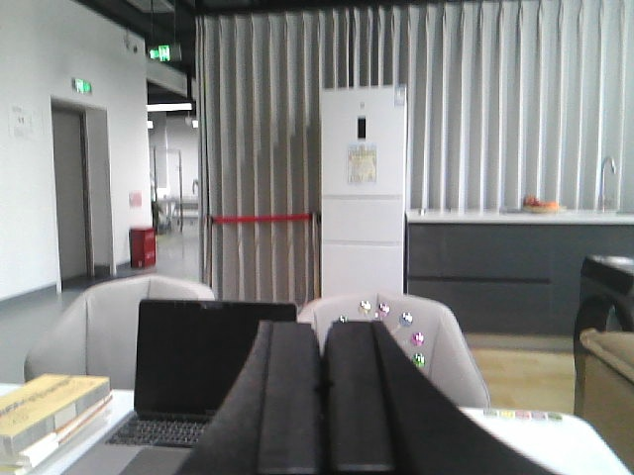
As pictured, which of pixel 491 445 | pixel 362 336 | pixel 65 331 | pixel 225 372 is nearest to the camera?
pixel 491 445

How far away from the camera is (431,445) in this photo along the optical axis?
0.240 feet

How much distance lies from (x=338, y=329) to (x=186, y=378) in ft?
2.798

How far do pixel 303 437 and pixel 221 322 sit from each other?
83.8cm

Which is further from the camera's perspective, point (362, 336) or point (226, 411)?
point (362, 336)

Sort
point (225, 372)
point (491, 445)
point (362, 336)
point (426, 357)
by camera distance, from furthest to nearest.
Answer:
point (426, 357)
point (225, 372)
point (362, 336)
point (491, 445)

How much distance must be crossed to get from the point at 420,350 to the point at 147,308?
0.576 m

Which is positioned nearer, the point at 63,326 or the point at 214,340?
the point at 214,340

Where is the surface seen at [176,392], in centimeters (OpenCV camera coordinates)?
(-24.9, 30.2, 89.2)

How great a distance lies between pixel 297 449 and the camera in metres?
0.075

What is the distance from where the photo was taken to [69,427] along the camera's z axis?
31.84 inches

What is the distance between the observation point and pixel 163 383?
896 millimetres

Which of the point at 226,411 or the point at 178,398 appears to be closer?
the point at 226,411

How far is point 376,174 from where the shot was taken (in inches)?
128.95

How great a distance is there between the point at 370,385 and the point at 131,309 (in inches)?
52.29

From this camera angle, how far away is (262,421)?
0.080 meters

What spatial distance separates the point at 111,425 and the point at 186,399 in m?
0.131

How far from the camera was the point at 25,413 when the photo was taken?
0.767 metres

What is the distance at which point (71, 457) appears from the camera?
0.766 metres

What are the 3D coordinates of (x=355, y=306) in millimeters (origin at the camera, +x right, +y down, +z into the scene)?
(98, 191, 1161)

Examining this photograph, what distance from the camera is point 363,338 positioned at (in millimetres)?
106

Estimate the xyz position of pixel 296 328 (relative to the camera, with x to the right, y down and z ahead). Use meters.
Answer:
(-0.004, 0.023, 0.110)
